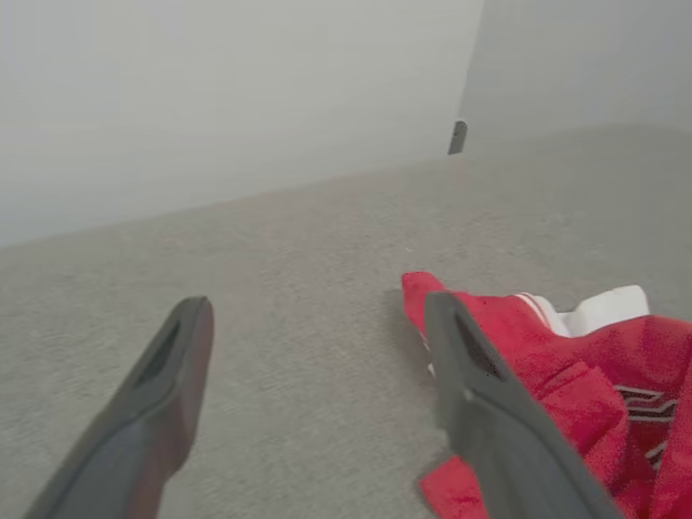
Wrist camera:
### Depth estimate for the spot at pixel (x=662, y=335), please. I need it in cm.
about 21.3 centimetres

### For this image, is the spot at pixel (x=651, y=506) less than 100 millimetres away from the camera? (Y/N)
N

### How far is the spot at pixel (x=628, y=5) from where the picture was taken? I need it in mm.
about 872 millimetres

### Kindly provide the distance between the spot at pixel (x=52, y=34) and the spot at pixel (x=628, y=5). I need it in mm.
about 861 millimetres

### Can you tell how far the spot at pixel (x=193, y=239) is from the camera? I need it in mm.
about 393 millimetres

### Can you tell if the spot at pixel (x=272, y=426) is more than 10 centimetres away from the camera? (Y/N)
Y

